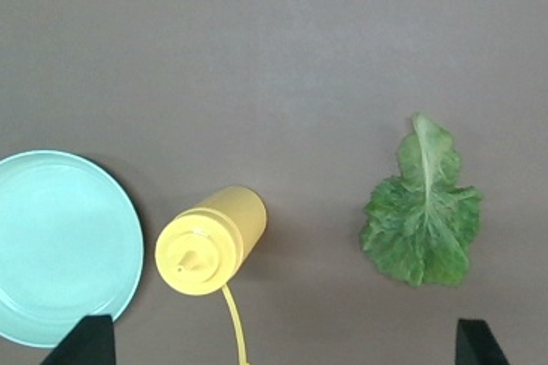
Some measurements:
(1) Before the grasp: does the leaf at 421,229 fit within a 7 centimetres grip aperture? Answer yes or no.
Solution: No.
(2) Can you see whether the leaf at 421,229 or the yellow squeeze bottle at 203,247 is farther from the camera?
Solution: The leaf.
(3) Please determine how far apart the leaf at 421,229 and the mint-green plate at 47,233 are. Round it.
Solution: Approx. 38 centimetres.
